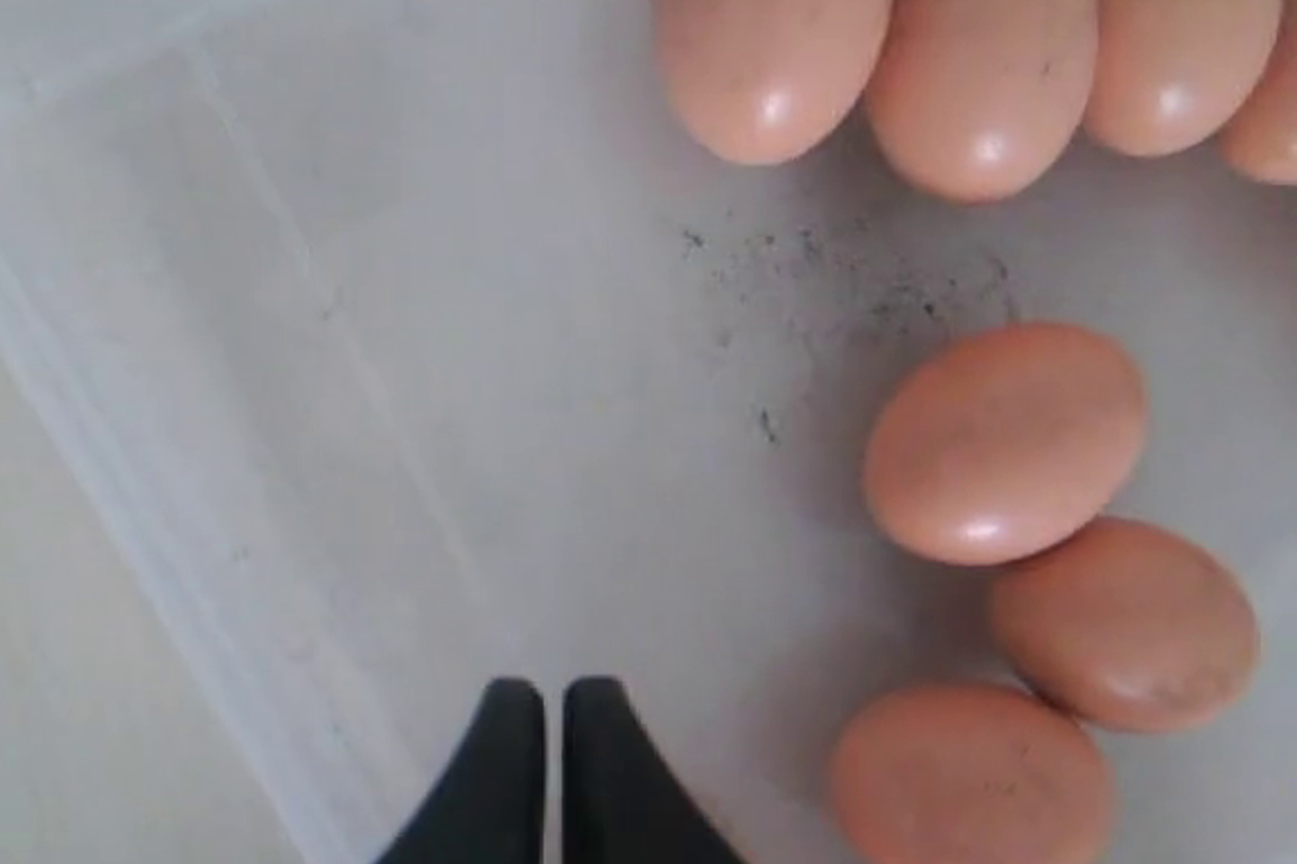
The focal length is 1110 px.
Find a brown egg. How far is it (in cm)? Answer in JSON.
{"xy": [968, 790], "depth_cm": 20.8}
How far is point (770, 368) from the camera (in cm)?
24.0
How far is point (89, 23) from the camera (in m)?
0.203
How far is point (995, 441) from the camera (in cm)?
20.9
